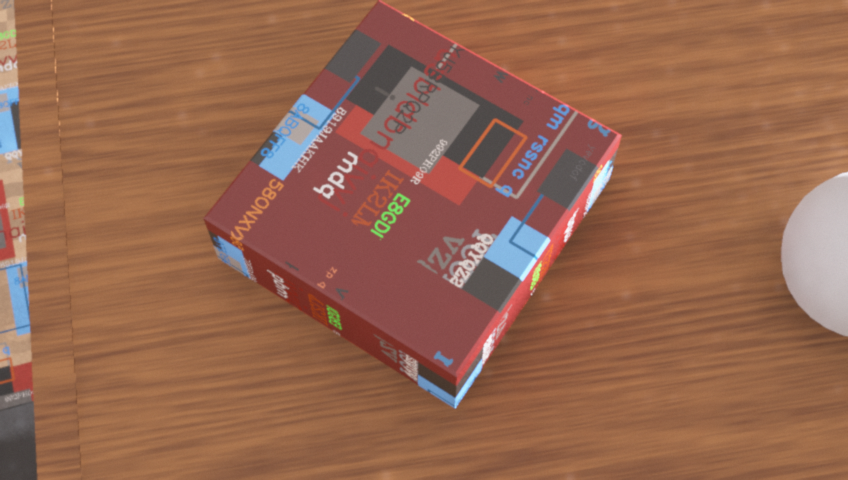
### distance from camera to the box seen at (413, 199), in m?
Around 0.328 m.

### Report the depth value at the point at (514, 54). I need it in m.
Around 0.378 m.

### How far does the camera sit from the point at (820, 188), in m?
Around 0.326 m.

